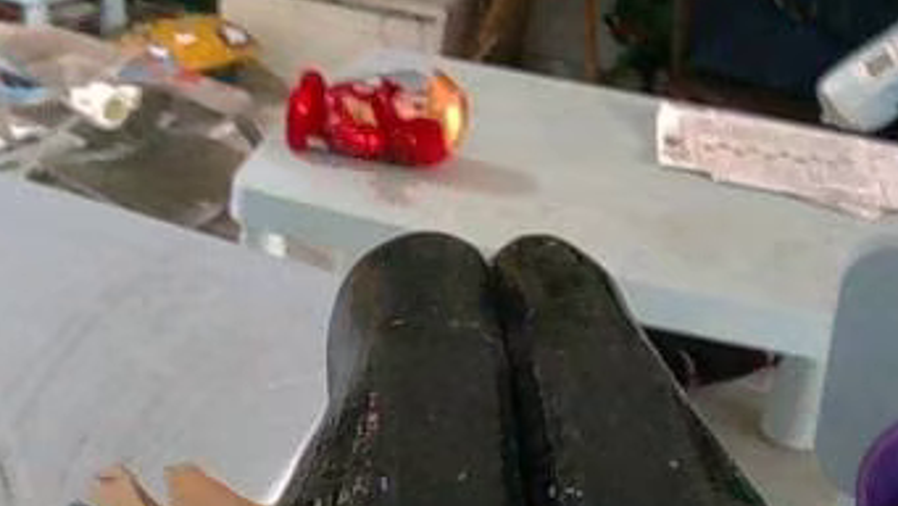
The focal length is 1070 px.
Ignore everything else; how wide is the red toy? 8 centimetres
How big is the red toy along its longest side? 18 centimetres
